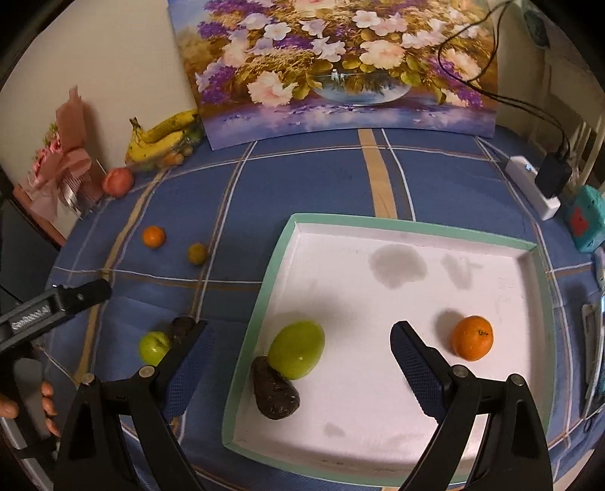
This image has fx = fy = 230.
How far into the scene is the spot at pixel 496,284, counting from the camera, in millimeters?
176 millimetres
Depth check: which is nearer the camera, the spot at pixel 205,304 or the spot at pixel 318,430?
the spot at pixel 318,430
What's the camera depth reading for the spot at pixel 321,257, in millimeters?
233 millimetres
